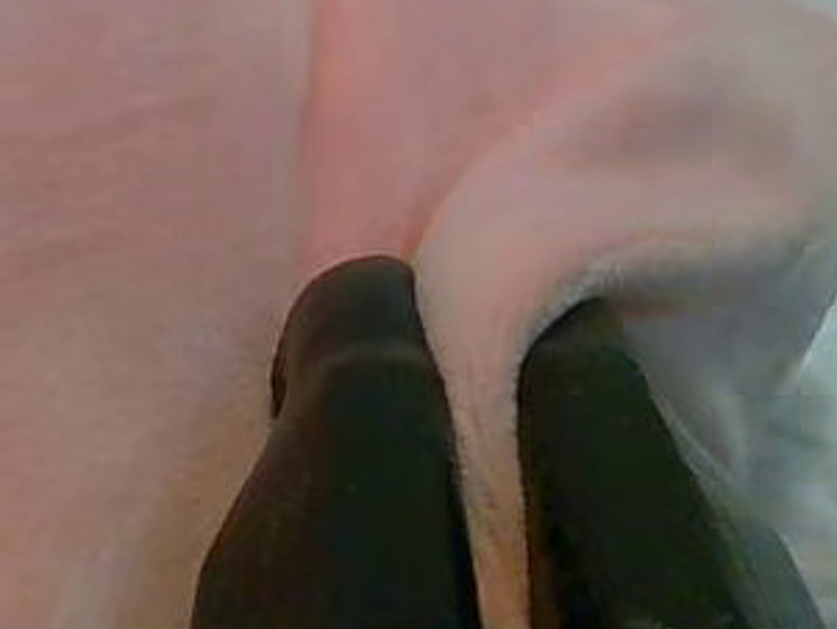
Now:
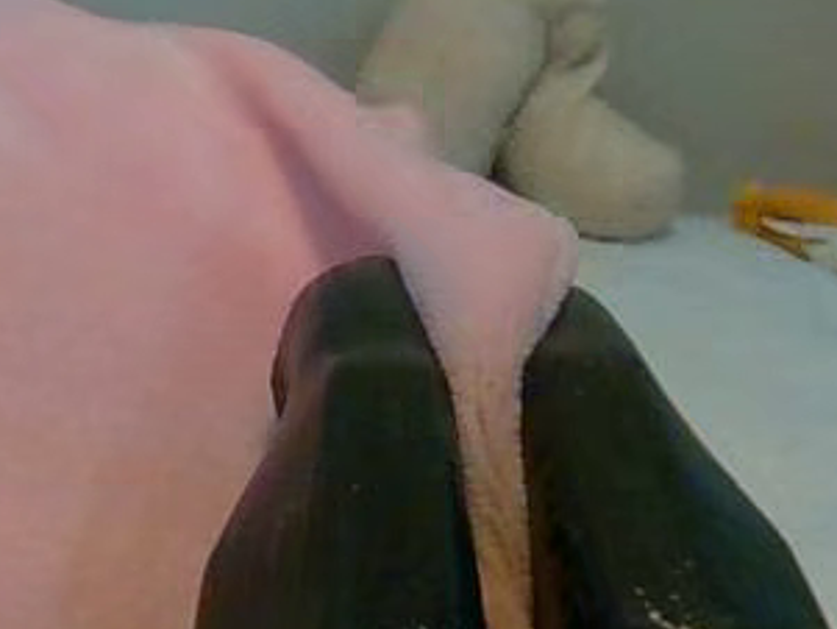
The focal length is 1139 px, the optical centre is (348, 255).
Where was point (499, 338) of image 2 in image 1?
moved
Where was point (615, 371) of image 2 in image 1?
on the gripper
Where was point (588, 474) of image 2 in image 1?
on the gripper
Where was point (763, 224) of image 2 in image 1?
out of view
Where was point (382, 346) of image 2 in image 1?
on the gripper
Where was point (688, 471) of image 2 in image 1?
on the gripper
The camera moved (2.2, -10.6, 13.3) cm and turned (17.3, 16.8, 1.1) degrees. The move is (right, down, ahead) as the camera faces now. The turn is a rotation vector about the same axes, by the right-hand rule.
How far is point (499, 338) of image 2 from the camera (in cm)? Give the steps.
Same point in image 1: it moved, so can't triangulate
Depth by eye ~ 7.9 cm
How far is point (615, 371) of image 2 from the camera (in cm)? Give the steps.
Same point in image 1: it moves with the camera, so can't triangulate
Depth by eye ~ 7.3 cm
